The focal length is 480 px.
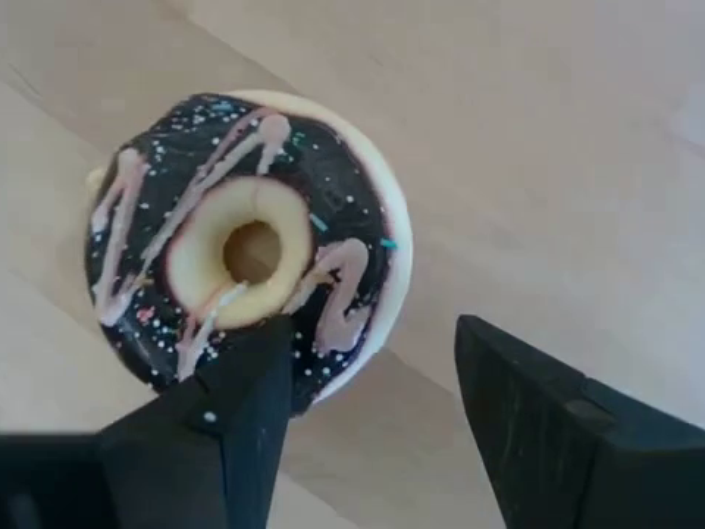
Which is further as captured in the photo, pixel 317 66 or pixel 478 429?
pixel 317 66

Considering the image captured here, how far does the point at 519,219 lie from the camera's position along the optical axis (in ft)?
0.460

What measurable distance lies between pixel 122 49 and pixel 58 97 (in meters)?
0.026

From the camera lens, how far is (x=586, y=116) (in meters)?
0.139

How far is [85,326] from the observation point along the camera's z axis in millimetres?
147

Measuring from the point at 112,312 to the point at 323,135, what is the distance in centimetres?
6.7

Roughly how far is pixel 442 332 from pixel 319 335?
45 millimetres

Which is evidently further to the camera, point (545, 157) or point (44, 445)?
point (545, 157)

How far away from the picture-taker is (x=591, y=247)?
0.139 metres

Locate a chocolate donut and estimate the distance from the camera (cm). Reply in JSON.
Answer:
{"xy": [246, 250], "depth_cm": 12.6}

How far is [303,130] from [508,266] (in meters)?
0.071

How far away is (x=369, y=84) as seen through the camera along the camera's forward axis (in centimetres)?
14.2

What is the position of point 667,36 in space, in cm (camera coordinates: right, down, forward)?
(9.0, -6.5, 13.8)

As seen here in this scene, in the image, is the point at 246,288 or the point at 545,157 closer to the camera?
the point at 246,288

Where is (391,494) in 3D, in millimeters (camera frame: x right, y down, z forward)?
(12, 69, 142)

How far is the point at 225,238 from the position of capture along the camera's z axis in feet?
0.402

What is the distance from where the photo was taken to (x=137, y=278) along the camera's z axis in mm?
114

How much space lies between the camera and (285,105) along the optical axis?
118 millimetres
